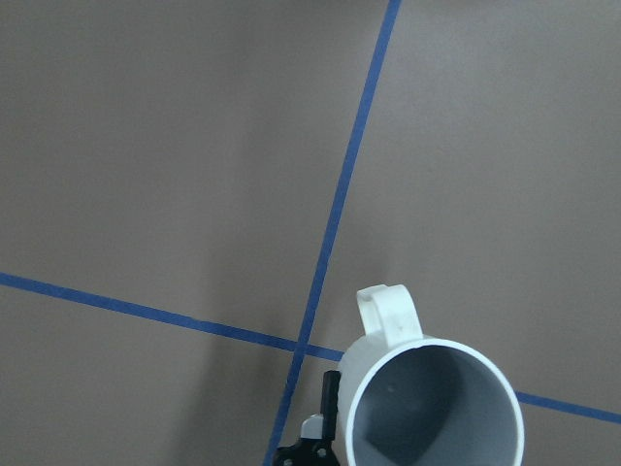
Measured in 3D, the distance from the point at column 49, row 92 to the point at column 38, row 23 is 5.4 cm.
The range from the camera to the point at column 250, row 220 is 39.1 cm.
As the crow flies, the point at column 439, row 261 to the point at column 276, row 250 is 15.0 cm.
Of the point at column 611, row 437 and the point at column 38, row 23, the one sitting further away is the point at column 611, row 437.
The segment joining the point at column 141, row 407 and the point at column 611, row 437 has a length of 46.0 cm.
